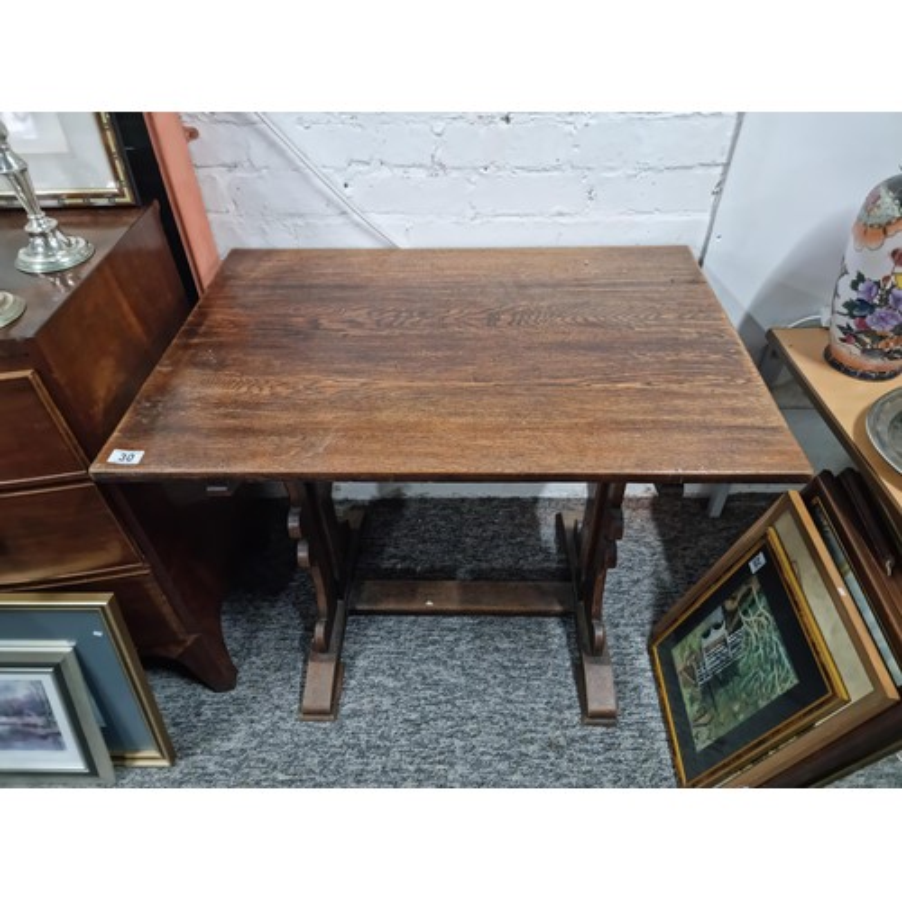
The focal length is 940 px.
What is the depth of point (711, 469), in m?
1.478
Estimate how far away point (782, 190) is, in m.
1.928
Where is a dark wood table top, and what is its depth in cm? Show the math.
Pixel: (460, 372)
Edge pixels: (152, 377), (758, 377)
Size in the image = 758 - 152 = 606 px
Actual size ~ 107.1 cm
Distance from the camera = focal length * actual size / size in the image = 940 * 107.1 / 606 = 166.1 cm
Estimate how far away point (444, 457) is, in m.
1.503
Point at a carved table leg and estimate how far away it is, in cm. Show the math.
Pixel: (327, 589)
Edge pixels: (316, 482), (327, 718)
Size in the image = sqrt((327 - 316)**2 + (718 - 482)**2) = 236 px
Actual size ~ 51.4 cm
Distance from the camera = focal length * actual size / size in the image = 940 * 51.4 / 236 = 204.7 cm
